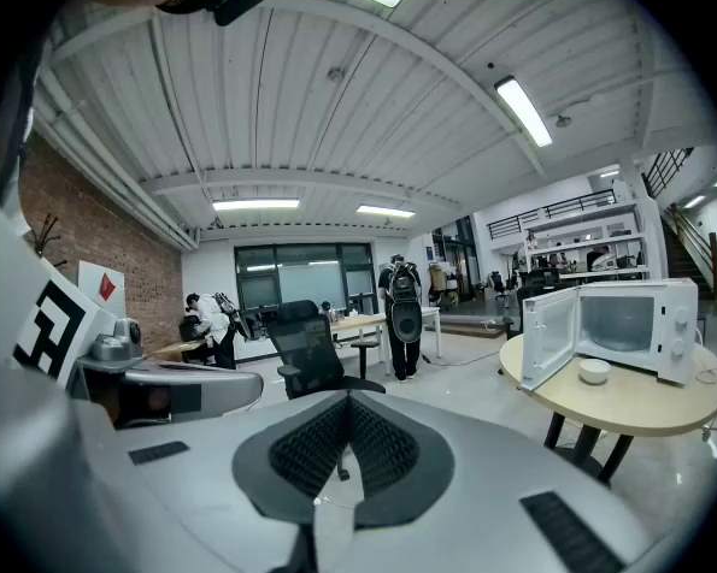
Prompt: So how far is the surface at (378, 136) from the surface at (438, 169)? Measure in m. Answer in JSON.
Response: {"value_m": 1.24}

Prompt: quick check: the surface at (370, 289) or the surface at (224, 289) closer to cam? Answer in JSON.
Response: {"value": "surface at (224, 289)"}

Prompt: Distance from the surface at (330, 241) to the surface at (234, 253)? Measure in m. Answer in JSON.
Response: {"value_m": 2.27}

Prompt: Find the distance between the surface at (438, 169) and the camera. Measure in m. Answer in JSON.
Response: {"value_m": 2.56}

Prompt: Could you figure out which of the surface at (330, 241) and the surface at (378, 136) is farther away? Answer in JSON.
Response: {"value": "surface at (330, 241)"}

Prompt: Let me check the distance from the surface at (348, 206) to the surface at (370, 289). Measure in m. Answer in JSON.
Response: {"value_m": 2.33}

